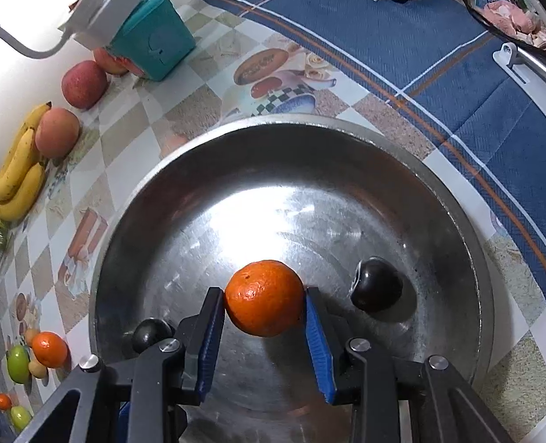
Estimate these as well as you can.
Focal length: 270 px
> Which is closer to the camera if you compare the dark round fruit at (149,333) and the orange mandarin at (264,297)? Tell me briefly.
Looks like the orange mandarin.
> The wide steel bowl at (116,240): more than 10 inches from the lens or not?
No
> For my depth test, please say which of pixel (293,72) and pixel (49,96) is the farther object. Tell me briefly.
pixel (49,96)
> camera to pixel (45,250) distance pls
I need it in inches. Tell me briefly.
9.7 inches from the camera.
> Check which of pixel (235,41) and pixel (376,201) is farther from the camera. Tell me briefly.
Probably pixel (235,41).
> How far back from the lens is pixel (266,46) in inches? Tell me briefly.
8.5 inches.
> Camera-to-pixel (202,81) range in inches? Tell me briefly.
It's roughly 8.9 inches from the lens.
